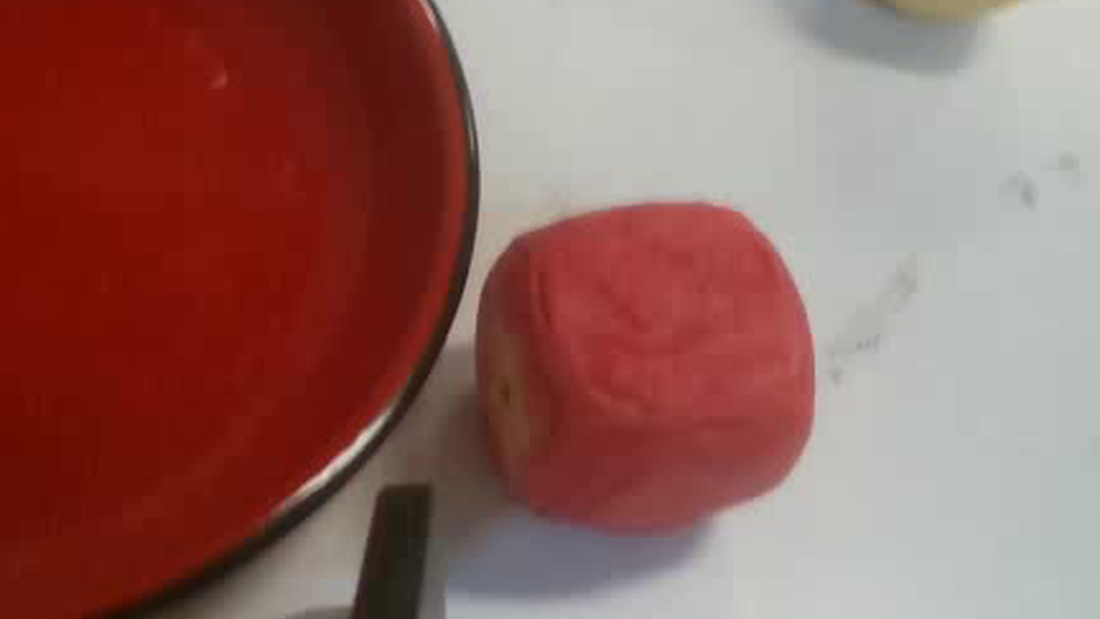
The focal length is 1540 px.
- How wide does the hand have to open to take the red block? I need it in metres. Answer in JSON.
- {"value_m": 0.07}
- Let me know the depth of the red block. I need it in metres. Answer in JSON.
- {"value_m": 0.30}
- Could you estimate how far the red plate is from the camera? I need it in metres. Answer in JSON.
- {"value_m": 0.35}
